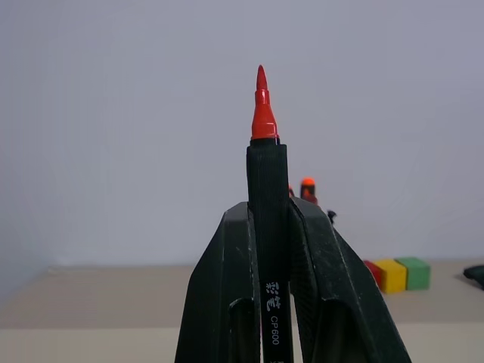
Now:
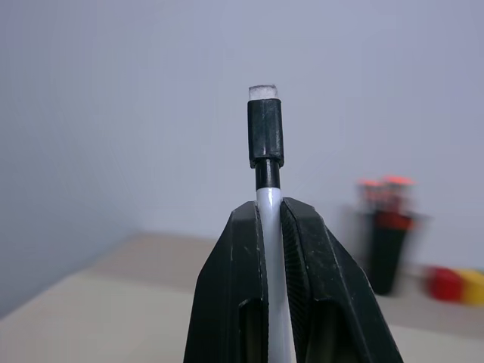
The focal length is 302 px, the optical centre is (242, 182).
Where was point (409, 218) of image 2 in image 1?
hidden
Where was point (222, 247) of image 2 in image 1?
on the gripper
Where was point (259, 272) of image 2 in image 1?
on the gripper
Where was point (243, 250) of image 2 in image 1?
on the gripper
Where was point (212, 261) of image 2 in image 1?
on the gripper
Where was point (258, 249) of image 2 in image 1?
on the gripper
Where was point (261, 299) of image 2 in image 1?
on the gripper
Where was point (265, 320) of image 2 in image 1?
on the gripper
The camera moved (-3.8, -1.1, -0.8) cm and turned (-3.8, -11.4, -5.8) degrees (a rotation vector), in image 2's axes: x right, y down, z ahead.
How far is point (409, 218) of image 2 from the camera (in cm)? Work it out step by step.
Same point in image 1: hidden, so can't triangulate
Depth by eye ≈ 43.6 cm
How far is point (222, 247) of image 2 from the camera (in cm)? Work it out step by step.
Same point in image 1: it moves with the camera, so can't triangulate
Depth by eye ≈ 7.0 cm
